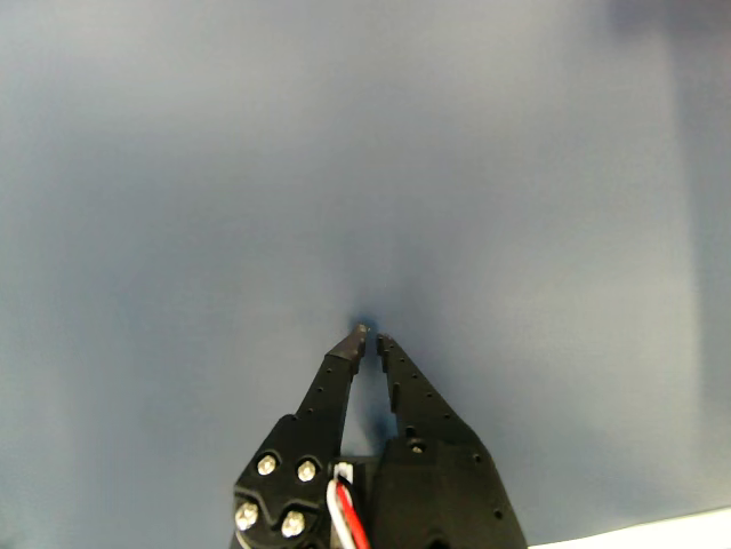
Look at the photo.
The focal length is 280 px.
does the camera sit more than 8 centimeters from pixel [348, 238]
Yes

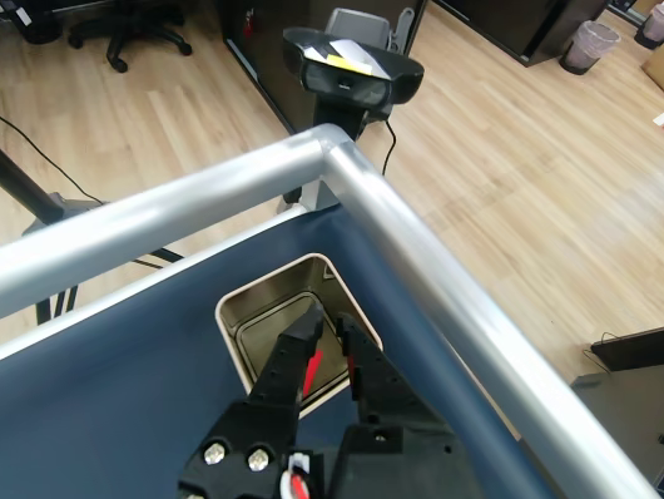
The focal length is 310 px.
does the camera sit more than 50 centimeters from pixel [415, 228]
No

